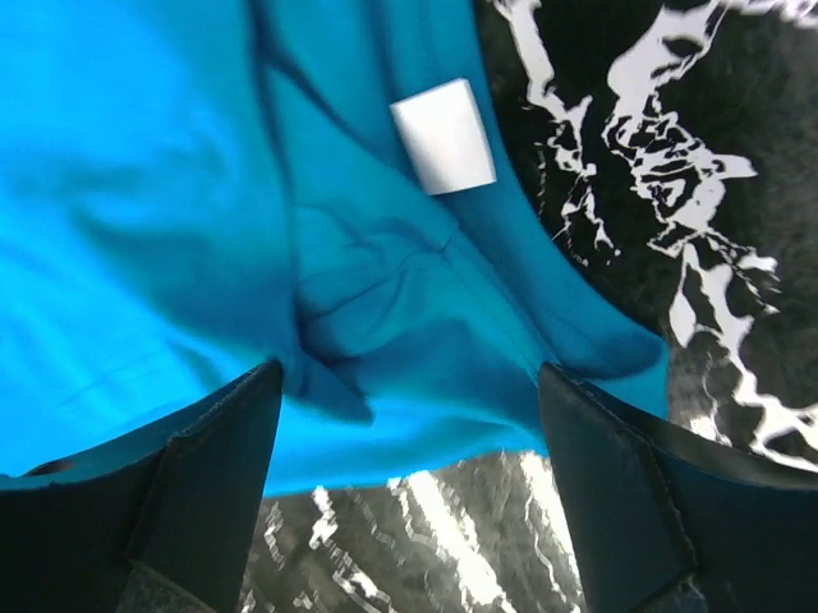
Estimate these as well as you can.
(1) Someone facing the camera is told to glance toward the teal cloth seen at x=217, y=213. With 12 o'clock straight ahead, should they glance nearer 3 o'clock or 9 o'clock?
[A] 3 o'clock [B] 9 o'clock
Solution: A
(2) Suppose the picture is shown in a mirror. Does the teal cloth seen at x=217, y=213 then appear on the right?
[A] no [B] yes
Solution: B
